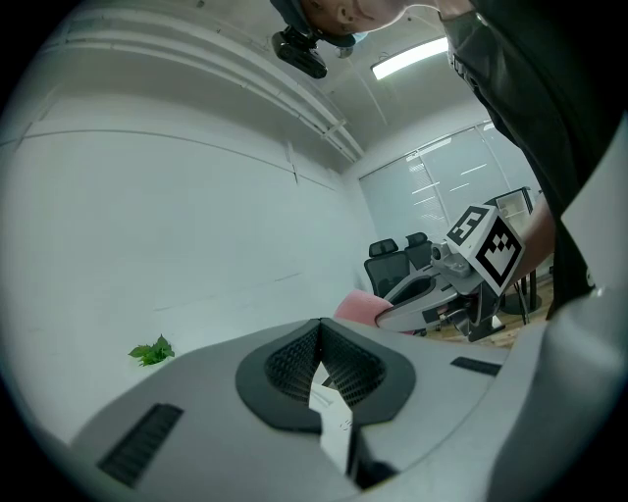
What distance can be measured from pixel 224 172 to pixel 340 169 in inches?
80.93

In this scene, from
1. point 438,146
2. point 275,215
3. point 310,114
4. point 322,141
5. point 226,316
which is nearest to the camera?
point 226,316

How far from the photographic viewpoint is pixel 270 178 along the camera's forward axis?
3.904ft

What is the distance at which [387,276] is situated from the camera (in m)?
1.547

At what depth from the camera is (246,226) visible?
0.934 meters

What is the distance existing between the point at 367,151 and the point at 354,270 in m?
1.924

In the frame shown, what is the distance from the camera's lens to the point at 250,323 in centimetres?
78.7

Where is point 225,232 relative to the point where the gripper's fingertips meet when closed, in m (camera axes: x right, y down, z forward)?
(-0.553, -0.158, 0.707)

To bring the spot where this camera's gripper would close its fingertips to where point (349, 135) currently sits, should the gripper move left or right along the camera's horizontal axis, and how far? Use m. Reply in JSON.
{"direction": "right", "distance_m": 0.459}

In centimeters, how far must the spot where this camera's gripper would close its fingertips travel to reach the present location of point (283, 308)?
96.1

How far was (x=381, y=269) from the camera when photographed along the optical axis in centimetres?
159.1

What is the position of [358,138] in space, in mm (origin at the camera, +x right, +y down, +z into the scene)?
(744, -1907, 2132)

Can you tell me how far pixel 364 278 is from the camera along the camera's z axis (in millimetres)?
1979

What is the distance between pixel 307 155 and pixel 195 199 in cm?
153.8

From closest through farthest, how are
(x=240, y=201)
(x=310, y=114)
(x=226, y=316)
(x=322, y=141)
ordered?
1. (x=226, y=316)
2. (x=240, y=201)
3. (x=310, y=114)
4. (x=322, y=141)

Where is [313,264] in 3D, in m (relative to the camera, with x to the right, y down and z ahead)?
(-0.014, 0.127, 1.313)

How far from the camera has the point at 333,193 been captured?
6.389 ft

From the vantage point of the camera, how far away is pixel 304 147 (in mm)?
1769

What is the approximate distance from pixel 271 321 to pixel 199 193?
0.917 metres

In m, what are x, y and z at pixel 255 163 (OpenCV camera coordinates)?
(-0.505, -0.739, 1.106)

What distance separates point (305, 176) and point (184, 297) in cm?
156.6

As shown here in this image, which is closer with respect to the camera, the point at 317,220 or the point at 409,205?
the point at 317,220

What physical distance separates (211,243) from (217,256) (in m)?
0.080

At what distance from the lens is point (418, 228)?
6.171 ft

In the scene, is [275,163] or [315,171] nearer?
[275,163]

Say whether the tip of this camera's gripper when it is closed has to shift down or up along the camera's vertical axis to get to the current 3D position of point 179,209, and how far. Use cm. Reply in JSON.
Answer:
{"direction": "up", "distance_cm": 27.8}

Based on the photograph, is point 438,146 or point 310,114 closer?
point 310,114
